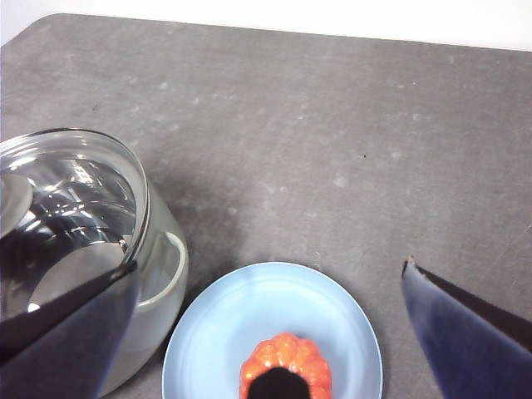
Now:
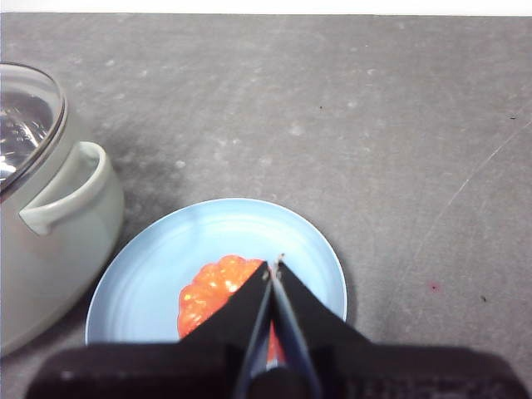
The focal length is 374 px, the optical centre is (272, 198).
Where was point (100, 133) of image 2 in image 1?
[159, 169]
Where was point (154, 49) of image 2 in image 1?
[204, 72]
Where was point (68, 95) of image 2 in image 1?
[126, 122]
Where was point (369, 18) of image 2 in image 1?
[418, 47]
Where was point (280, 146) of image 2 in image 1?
[325, 199]
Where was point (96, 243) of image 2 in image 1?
[169, 310]
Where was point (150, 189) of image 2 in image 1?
[207, 236]
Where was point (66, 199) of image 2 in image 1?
[155, 298]
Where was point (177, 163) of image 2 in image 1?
[230, 209]
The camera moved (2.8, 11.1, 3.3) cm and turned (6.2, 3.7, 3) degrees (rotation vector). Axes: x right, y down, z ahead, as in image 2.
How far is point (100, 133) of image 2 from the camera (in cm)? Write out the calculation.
In image 1: (159, 169)
Lens distortion: small
Without the rotation = (159, 169) rotated by (-6.2, -3.7, -3) degrees = (132, 216)
Disparity in y = 216 - 133 = 83 px
Pixels from centre = 216 - 198 = 18 px
Depth = (focal length · move down - pixels from centre · move ahead) / disparity = (374 · 11.1 - 18 · 3.3) / 83 = (4151.4 - 59.4) / 83 = 4092 / 83 = 49.3 cm
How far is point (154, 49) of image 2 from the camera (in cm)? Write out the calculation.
In image 1: (204, 72)
Lens distortion: small
Without the rotation = (204, 72) rotated by (-6.2, -3.7, -3) degrees = (176, 118)
Disparity in y = 118 - 49 = 69 px
Pixels from centre = 118 - 198 = -80 px
Depth = (focal length · move down - pixels from centre · move ahead) / disparity = (374 · 11.1 - (-80) · 3.3) / 69 = (4151.4 - (-264)) / 69 = 4415.4 / 69 = 64.0 cm
